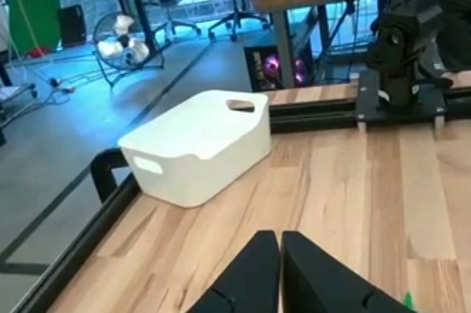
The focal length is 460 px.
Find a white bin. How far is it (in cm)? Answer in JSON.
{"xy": [170, 158], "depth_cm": 56.2}
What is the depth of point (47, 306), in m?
0.485
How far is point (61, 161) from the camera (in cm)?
300.6
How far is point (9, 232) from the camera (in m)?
2.346
